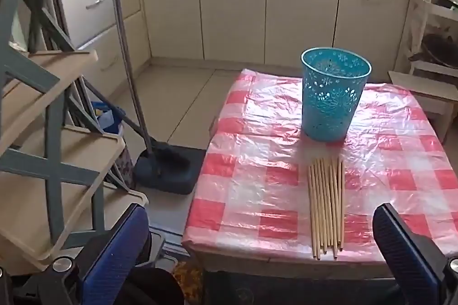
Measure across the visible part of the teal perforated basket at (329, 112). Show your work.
Actual span: about 11.0 cm
Edges: (302, 94), (360, 94)
Apparent span = 360 - 302 = 58 px
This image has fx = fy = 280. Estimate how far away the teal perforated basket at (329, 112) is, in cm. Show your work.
Distance = focal length * actual span / apparent span = 280 * 11.0 / 58 = 53.1 cm
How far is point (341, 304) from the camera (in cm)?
64.5
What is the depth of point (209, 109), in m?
1.392
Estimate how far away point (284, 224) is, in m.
0.403
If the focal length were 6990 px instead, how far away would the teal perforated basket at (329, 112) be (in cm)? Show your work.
Distance = focal length * actual span / apparent span = 6990 * 11.0 / 58 = 1325.7 cm
